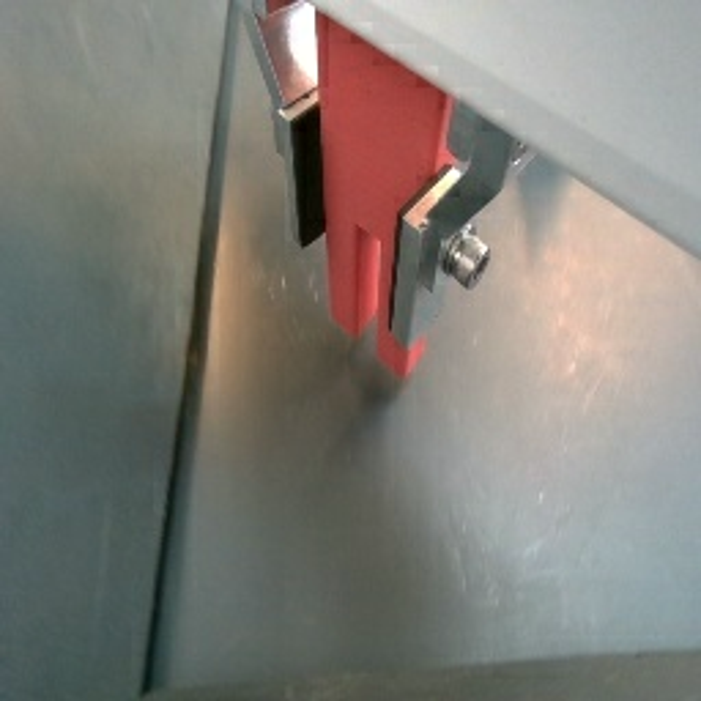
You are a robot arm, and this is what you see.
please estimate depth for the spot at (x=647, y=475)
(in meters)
Roughly 0.172 m
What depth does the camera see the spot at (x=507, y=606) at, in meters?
Roughly 0.152 m
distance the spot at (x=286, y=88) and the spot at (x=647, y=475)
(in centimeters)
Roughly 17.7 cm
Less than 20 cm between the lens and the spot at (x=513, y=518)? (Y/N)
Y
